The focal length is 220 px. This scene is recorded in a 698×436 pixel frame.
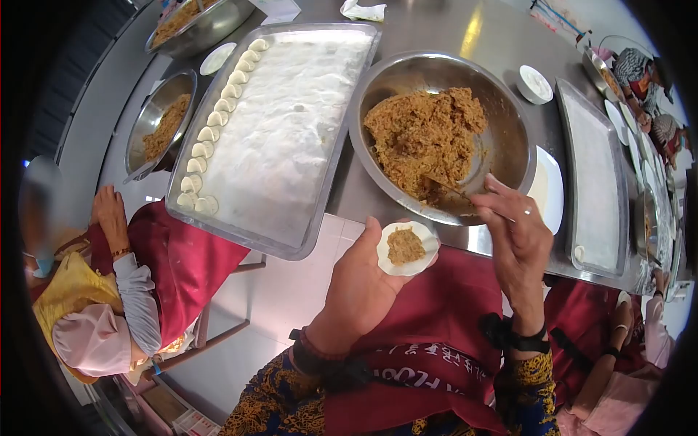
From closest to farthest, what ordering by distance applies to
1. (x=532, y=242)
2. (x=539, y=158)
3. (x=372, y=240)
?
1. (x=532, y=242)
2. (x=372, y=240)
3. (x=539, y=158)

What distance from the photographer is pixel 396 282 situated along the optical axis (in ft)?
0.837

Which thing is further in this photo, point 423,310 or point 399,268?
point 423,310

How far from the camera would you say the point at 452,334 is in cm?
31.5

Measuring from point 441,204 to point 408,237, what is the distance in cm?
8.4

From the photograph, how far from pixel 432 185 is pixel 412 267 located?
0.409 feet

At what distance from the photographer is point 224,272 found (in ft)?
1.588

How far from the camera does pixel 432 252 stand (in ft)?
0.862

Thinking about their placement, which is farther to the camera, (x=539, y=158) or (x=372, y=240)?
(x=539, y=158)

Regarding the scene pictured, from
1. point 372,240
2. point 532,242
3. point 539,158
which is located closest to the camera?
point 532,242

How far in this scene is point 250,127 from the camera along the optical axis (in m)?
0.367

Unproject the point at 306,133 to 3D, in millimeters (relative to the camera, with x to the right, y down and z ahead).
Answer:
(-93, -148, 357)

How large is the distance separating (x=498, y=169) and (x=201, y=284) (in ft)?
2.120

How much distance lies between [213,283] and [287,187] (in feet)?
1.126

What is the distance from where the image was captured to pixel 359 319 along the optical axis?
0.699ft

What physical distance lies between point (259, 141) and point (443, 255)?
1.394ft

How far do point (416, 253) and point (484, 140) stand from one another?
25.7 centimetres

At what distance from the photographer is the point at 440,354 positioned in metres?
0.293

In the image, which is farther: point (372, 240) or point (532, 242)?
point (372, 240)

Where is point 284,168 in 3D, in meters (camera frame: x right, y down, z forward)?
(-0.126, -0.086, 0.351)

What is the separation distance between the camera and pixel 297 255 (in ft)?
0.957

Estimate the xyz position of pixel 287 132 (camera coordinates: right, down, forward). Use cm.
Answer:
(-13.0, -15.4, 35.9)

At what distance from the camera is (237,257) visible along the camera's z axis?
0.514 metres
